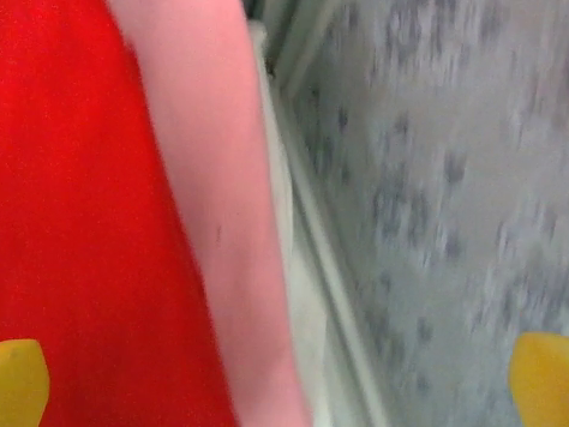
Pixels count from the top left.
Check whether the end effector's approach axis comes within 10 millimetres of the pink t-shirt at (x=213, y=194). no
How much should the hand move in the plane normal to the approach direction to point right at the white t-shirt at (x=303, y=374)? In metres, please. right 0.010 metres / down 0.068 metres
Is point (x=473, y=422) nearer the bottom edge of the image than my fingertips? yes
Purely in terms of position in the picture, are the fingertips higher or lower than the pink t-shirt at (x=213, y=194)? lower
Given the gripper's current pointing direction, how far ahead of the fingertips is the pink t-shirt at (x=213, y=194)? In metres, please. 0.085 metres
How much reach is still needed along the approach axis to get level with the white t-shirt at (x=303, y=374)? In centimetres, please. 5.8 centimetres
